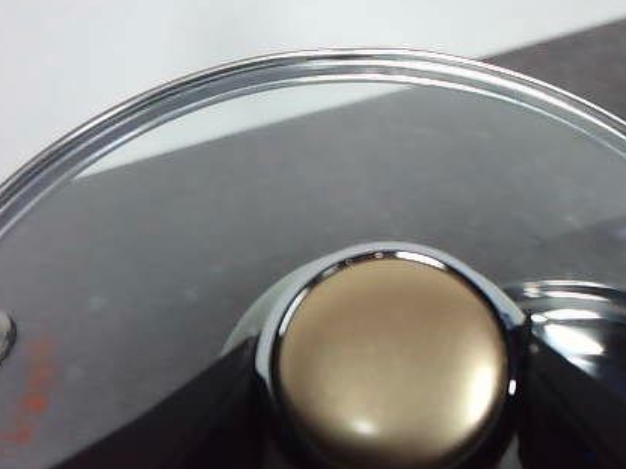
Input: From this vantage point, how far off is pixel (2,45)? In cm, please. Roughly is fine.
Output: 67 centimetres
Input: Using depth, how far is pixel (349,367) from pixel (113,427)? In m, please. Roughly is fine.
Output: 0.10 metres
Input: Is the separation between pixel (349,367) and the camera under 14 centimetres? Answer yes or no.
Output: yes
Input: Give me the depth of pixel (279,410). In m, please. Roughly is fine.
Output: 0.10 metres
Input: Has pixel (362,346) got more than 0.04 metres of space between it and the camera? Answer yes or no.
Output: yes
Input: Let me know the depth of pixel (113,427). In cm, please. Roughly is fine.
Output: 18 centimetres
